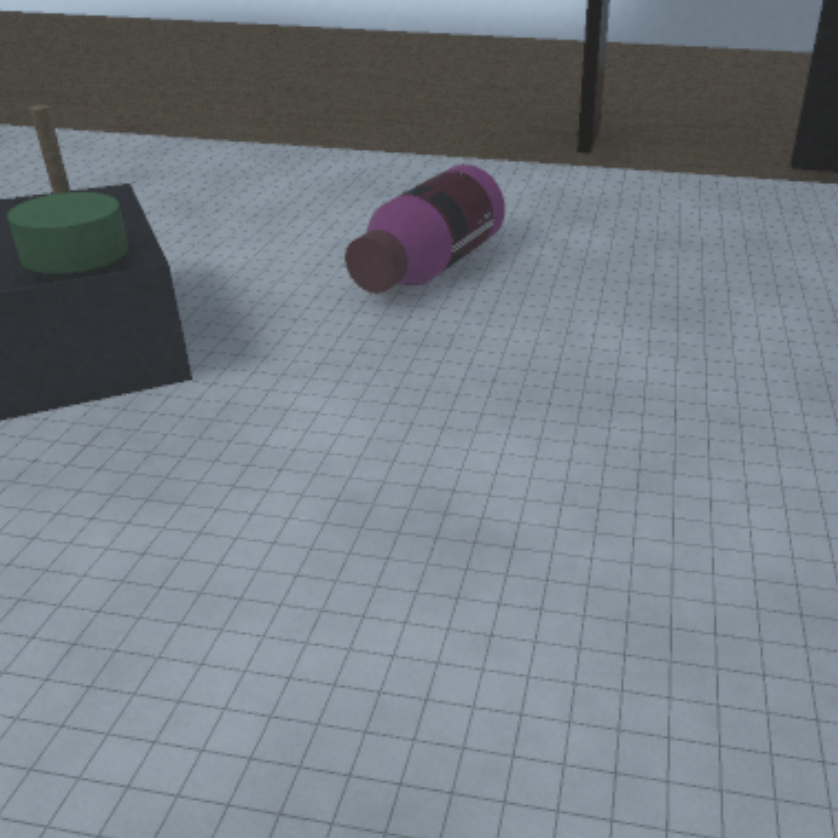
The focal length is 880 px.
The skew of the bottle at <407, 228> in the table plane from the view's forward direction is 33 deg.
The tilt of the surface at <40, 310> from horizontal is 90 deg.
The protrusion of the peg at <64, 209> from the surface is 19 mm.
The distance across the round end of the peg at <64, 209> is 42 mm.
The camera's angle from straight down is 57 deg.
